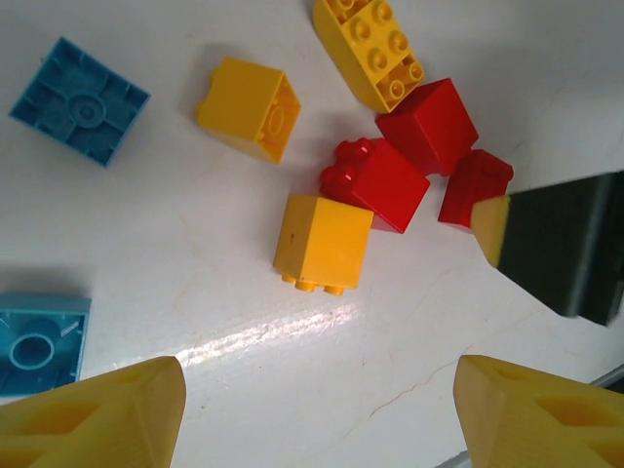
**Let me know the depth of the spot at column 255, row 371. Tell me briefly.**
19.9cm or so.

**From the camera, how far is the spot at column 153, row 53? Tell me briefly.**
15.9cm from the camera.

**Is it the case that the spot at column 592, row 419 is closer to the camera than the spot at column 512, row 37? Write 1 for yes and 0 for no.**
1

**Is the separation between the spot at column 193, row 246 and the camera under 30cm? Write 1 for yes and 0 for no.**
1

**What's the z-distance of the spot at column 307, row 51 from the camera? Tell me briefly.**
Depth: 19.1cm.

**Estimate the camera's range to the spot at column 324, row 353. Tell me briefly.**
Its depth is about 21.7cm.

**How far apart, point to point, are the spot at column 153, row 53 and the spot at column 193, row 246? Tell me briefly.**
Estimated: 8.4cm.

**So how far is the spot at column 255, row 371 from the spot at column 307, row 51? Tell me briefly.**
Approximately 16.5cm.

